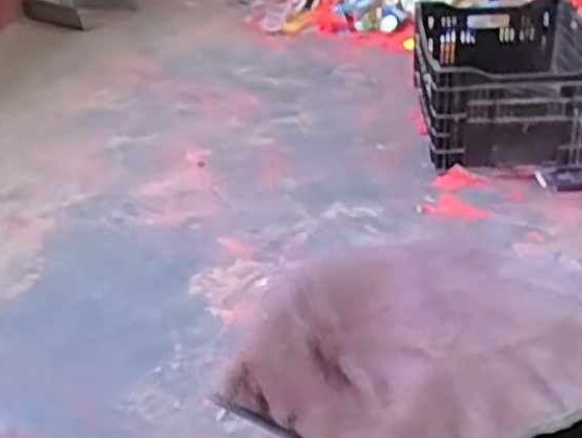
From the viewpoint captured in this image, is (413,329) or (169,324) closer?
(413,329)

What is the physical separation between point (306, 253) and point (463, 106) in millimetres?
473

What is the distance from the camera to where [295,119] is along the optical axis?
2.03 m

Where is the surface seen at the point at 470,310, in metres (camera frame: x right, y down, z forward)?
(0.098, 0.050, 0.423)

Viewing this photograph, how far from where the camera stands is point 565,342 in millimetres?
402

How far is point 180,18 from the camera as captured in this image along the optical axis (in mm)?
2857

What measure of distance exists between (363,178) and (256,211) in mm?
313

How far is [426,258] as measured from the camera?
0.45 metres

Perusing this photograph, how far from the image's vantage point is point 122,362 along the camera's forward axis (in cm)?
120.9

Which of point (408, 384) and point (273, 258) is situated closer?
point (408, 384)

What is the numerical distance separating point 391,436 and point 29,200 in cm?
144.8

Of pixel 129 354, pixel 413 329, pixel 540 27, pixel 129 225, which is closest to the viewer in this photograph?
pixel 413 329

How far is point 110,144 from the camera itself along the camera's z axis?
6.266ft

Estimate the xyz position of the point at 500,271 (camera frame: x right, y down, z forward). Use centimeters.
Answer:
(11.8, 2.9, 43.5)

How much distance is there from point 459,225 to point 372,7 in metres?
1.47

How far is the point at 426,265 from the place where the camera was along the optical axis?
1.453ft

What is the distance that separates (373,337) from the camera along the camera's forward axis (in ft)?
1.50

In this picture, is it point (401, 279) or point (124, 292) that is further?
point (124, 292)

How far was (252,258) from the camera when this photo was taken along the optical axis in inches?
56.30

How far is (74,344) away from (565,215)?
937mm

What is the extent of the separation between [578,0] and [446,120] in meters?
0.92

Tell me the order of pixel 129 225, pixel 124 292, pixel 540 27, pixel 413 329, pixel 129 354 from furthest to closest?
pixel 540 27, pixel 129 225, pixel 124 292, pixel 129 354, pixel 413 329

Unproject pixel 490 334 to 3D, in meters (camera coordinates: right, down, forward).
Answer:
(0.107, 0.062, 0.416)
